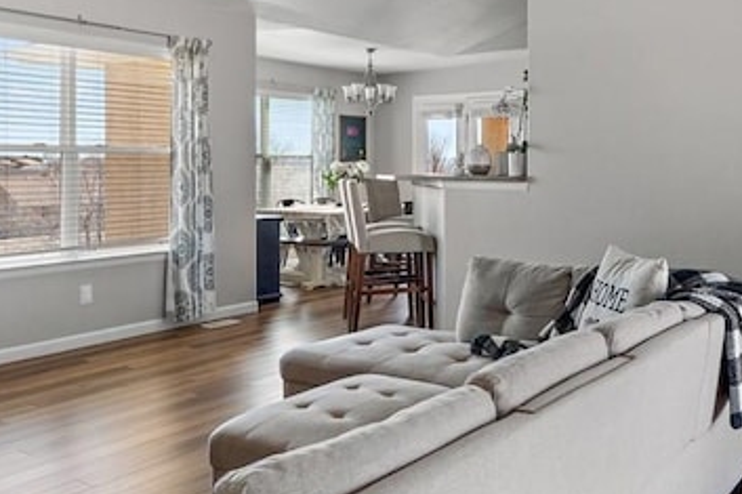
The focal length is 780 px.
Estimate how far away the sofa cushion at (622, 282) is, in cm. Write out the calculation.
Edges: (577, 328), (665, 259)
True size ~ 39.9 cm
Size in the image = sqrt((665 - 577)**2 + (328 - 259)**2) = 112 px
Distance from the camera = focal length * true size / size in the image = 780 * 39.9 / 112 = 277.9 cm
